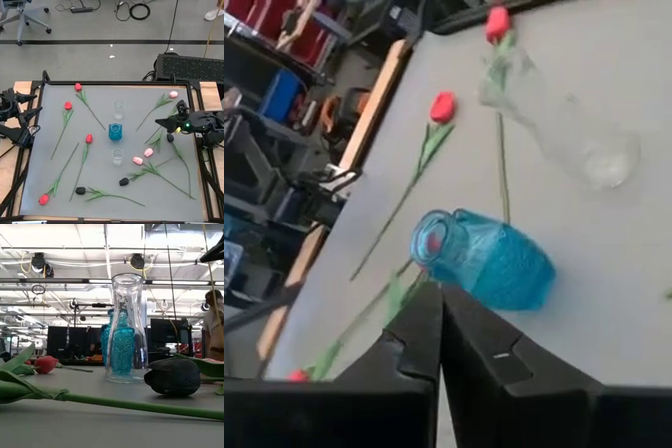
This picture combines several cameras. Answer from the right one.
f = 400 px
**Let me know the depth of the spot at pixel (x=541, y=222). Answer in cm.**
Estimated at 40.4 centimeters.

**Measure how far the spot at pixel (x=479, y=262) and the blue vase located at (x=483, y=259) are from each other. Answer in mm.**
Around 4 millimeters, point to point.

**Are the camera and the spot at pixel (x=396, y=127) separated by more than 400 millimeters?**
Yes

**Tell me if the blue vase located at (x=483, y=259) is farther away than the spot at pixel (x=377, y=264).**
No

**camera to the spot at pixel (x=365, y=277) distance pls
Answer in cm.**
Close to 60.6 centimeters.

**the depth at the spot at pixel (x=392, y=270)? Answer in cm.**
Roughly 56.0 centimeters.

